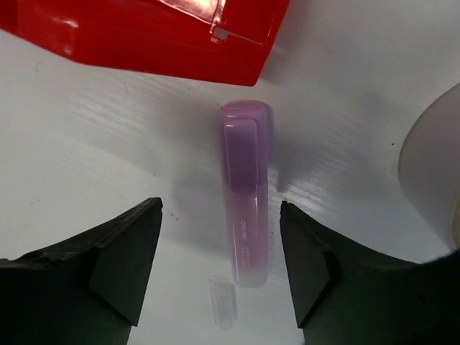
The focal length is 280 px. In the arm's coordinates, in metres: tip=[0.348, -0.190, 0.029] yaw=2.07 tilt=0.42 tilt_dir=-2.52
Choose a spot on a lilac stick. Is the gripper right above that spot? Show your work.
Lilac stick: at (246, 188)
Going straight down, the gripper lands at: (221, 190)
Offset right in the picture: about 0.015 m
Offset up in the picture: about 0.008 m
Picture right, in the arm's axes = (cos(yaw), sin(yaw)) = (cos(2.07), sin(2.07)) = (-0.479, 0.878)
Picture up, in the arm's axes = (-sin(yaw), cos(yaw)) = (-0.878, -0.479)
Move = offset right * picture right + offset up * picture up = 0.015 * (-0.479, 0.878) + 0.008 * (-0.878, -0.479) = (-0.014, 0.009) m
New position = tip + move = (0.348, -0.190) + (-0.014, 0.009) = (0.334, -0.181) m
Distance to move = sqrt((-0.014)^2 + 0.009^2) = 0.017 m
Lined up (within 0.02 m)? 0.017 < 0.02, so yes
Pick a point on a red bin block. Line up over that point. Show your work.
Red bin block: at (144, 43)
Going straight down, the gripper lands at: (221, 190)
Offset right in the picture: about -0.012 m
Offset up in the picture: about 0.080 m
Picture right, in the arm's axes = (cos(yaw), sin(yaw)) = (cos(2.07), sin(2.07)) = (-0.479, 0.878)
Picture up, in the arm's axes = (-sin(yaw), cos(yaw)) = (-0.878, -0.479)
Move = offset right * picture right + offset up * picture up = -0.012 * (-0.479, 0.878) + 0.080 * (-0.878, -0.479) = (-0.064, -0.049) m
New position = tip + move = (0.348, -0.190) + (-0.064, -0.049) = (0.284, -0.239) m
Distance to move = sqrt((-0.064)^2 + (-0.049)^2) = 0.081 m
Lined up to begin with (within 0.02 m)? 0.081 >= 0.02, so no
